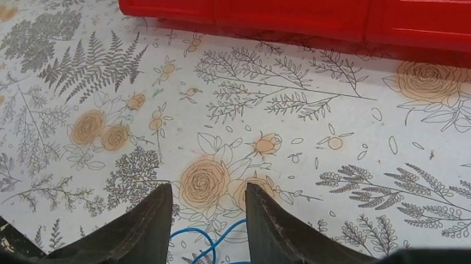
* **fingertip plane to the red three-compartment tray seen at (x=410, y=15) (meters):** 0.110
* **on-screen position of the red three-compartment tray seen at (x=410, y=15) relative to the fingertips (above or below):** above
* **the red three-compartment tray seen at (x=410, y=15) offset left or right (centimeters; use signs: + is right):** 12.1
